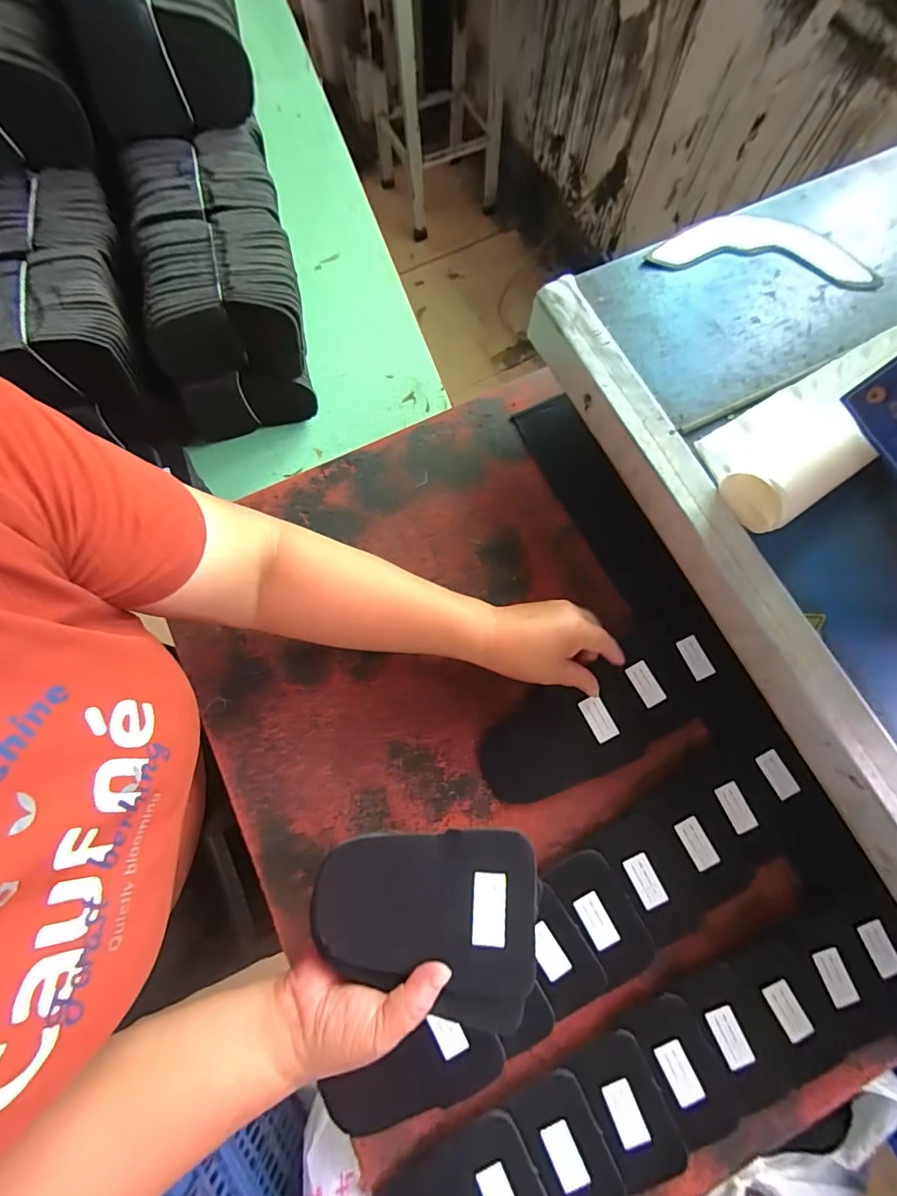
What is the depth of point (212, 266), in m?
0.468
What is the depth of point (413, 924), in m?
0.309
